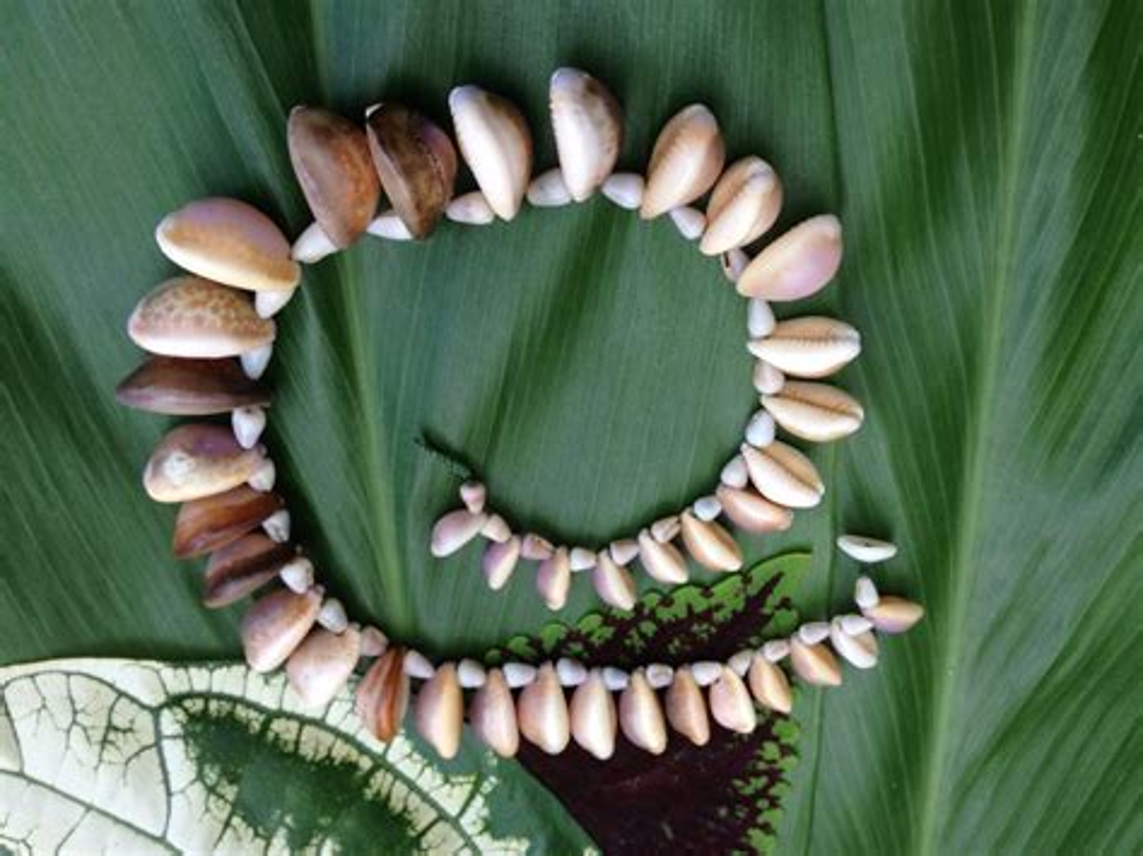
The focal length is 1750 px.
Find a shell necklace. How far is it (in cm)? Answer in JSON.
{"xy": [420, 206], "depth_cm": 30.0}
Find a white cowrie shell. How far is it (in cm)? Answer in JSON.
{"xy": [493, 145], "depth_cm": 30.0}
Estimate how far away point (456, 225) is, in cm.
31.9
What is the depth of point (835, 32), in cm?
31.2
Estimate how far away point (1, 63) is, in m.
0.299
